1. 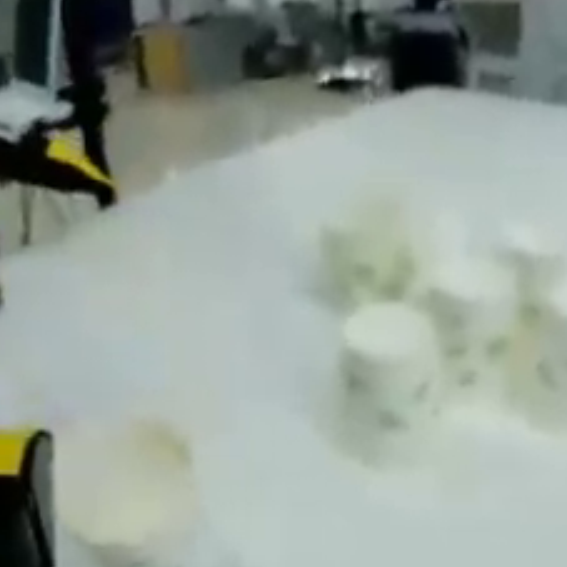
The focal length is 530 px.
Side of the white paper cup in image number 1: right.
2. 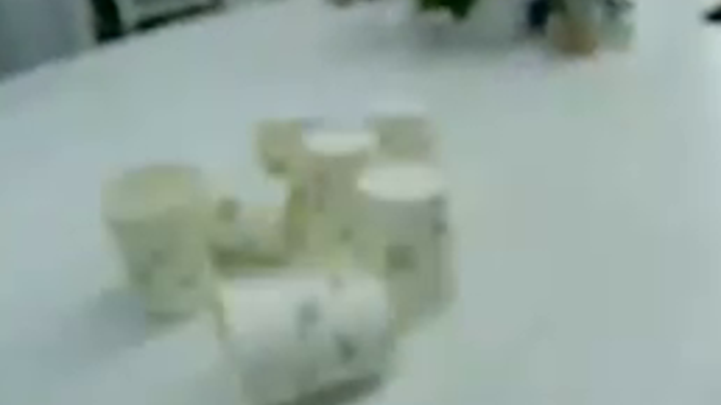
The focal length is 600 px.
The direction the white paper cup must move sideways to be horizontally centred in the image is right.
